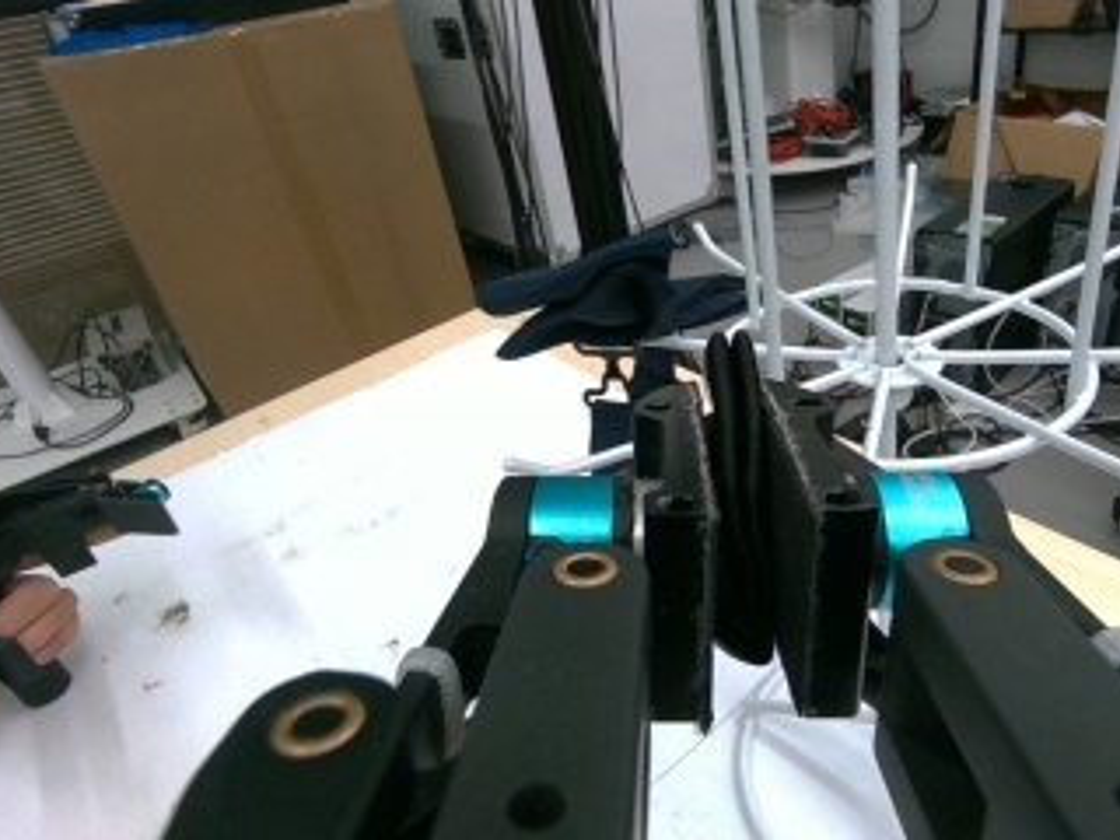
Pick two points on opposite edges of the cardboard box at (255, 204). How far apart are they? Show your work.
True size ~ 73.2 cm
Opposite edges: (129, 239), (433, 156)
Size in the image = sqrt((433 - 129)**2 + (239 - 156)**2) = 315 px
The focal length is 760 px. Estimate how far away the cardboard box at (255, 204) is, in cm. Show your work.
Depth = focal length * true size / size in the image = 760 * 73.2 / 315 = 176.6 cm
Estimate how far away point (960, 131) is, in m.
2.487
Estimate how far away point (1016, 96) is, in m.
2.482
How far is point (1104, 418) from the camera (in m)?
1.512
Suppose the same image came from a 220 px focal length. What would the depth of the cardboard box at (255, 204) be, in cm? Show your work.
Depth = focal length * true size / size in the image = 220 * 73.2 / 315 = 51.1 cm
